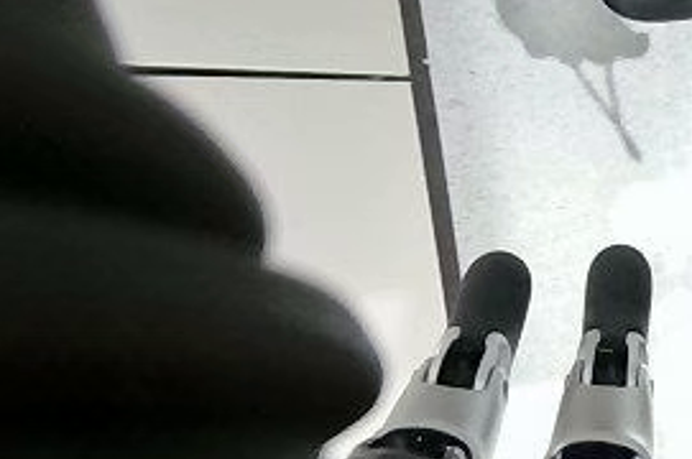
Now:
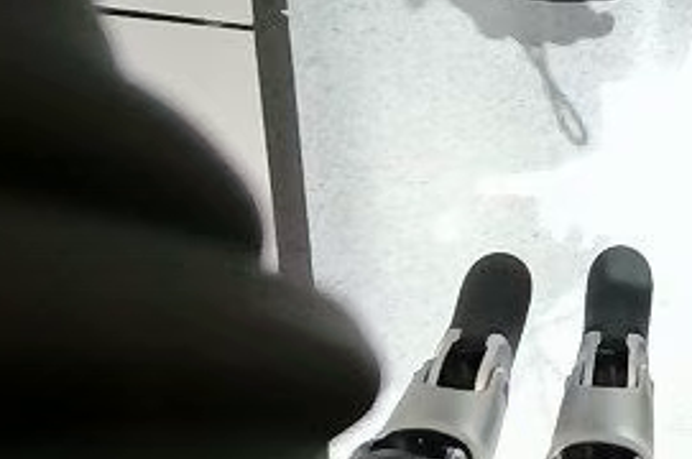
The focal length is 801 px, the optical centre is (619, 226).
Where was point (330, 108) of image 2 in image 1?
[471, 144]
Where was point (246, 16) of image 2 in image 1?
[403, 68]
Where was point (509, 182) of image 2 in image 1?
[639, 197]
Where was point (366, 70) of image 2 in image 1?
[501, 105]
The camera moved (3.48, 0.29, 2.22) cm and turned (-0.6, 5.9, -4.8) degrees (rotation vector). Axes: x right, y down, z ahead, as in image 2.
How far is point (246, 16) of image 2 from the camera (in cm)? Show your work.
In image 1: (403, 68)
Lens distortion: too large to triangulate
Estimated depth ≈ 45.9 cm
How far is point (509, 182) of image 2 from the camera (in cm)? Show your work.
In image 1: (639, 197)
Lens distortion: small
Without the rotation = (639, 197) rotated by (0.6, -5.9, 4.8) degrees = (559, 187)
Parallax in x = 559 - 509 = 50 px
Pixels from centre = 559 - 619 = -60 px
Depth = (focal length × move right - pixels from centre × move ahead) / parallax = (801 × 3.48 - (-60) × 2.22) / 50 = (2787.48 - (-133.2)) / 50 = 2920.68 / 50 = 58.4 cm
